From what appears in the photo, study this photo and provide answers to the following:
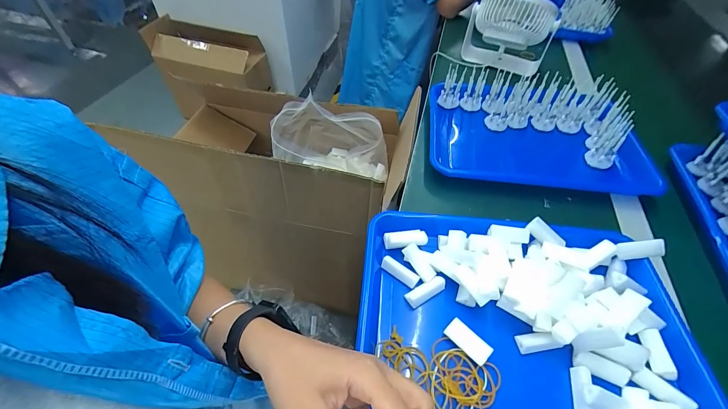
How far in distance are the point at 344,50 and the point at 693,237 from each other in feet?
8.679

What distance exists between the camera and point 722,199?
1.505ft

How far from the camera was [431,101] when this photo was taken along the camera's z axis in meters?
0.602

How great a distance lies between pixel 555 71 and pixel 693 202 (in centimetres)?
27.7

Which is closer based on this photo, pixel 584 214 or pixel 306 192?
pixel 584 214

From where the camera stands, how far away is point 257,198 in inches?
25.67

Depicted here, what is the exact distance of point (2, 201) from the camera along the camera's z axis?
156 millimetres

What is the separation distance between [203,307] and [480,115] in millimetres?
541

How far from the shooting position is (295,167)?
0.572 meters

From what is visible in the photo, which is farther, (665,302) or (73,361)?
(665,302)

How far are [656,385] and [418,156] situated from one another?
37.8 cm

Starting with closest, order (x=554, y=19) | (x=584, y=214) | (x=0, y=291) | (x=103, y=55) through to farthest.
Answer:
(x=0, y=291) → (x=584, y=214) → (x=554, y=19) → (x=103, y=55)

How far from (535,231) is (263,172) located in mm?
456

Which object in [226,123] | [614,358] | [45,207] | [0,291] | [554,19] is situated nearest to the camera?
[0,291]

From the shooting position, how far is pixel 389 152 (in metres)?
0.947

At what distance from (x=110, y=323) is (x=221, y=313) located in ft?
0.361

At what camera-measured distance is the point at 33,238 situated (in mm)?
171

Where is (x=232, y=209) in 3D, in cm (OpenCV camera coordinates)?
(-28.5, 1.0, 69.1)

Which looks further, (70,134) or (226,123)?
(226,123)

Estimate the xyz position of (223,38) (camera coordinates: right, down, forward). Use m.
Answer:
(-0.643, -0.762, 1.464)

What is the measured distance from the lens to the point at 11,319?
15.3 cm

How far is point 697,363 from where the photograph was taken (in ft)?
1.012

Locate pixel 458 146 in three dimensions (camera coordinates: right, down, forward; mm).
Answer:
(171, -106, 580)
